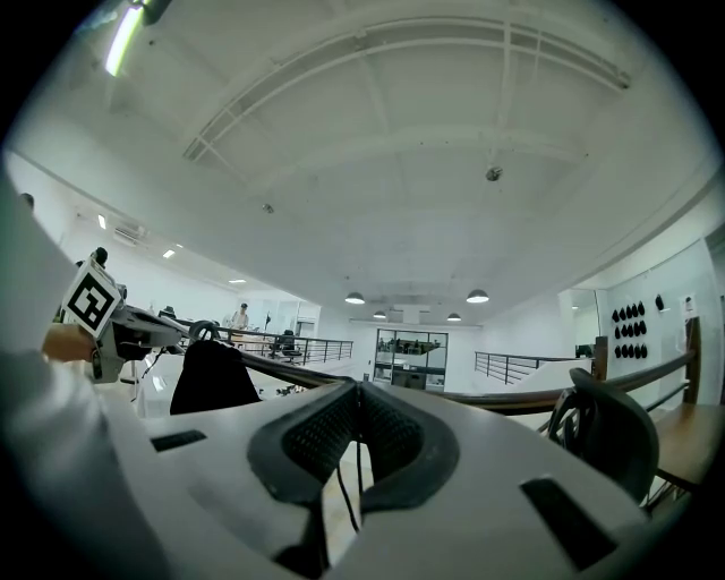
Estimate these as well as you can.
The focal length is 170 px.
[INFO] distance from camera to the surface at (433, 370): 6.5 meters
[INFO] the surface at (209, 231) depth: 2.2 meters
[INFO] z offset the surface at (313, 259) from the surface at (224, 163): 2.4 meters
[INFO] lens-to-surface at (269, 329) distance: 5.8 meters
